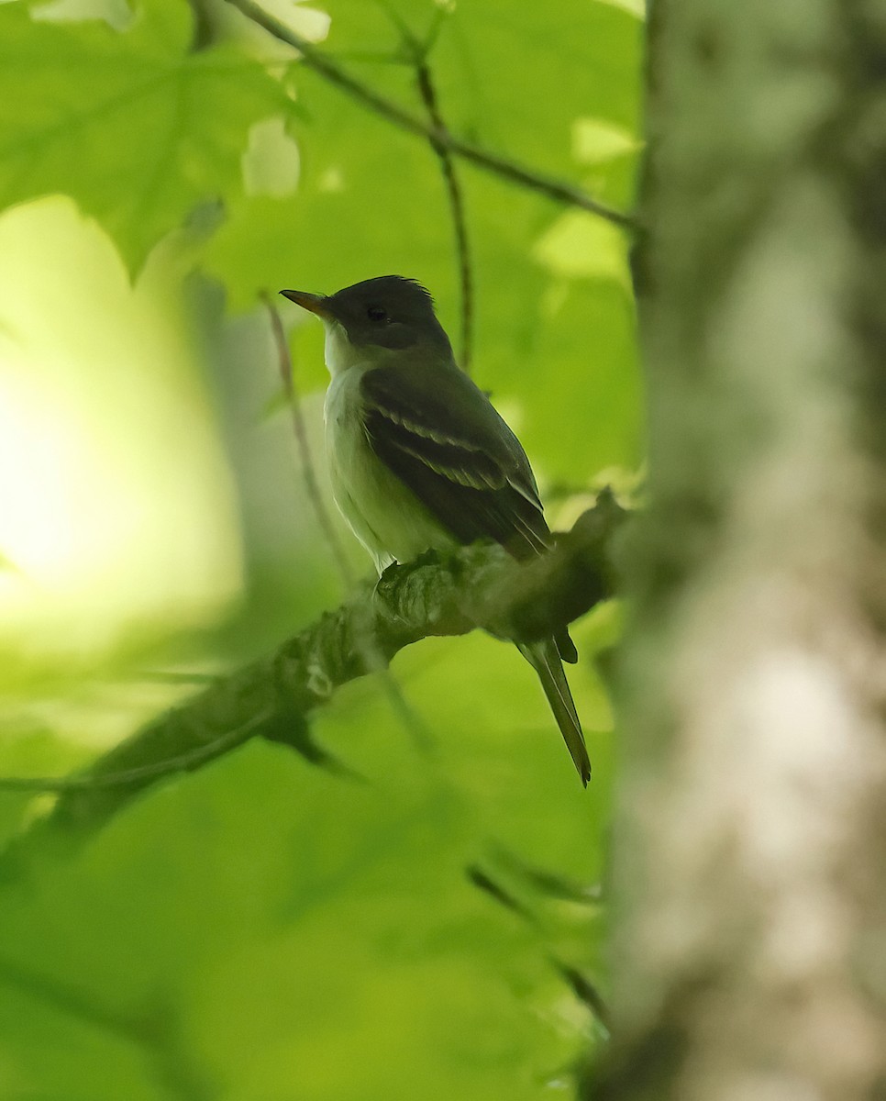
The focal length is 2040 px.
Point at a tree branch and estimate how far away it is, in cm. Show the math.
Location: (352, 654)
Endpoints: (0, 786), (625, 517)
Size in pixels = √((625 − 0)² + (786 − 517)²) = 680 px
Physical size ≈ 15.7 cm
Depth = focal length × physical size / size in pixels = 2040 × 15.7 / 680 = 47.1 cm
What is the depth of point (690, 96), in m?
0.325
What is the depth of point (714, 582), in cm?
30.6
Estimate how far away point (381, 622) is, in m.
0.501
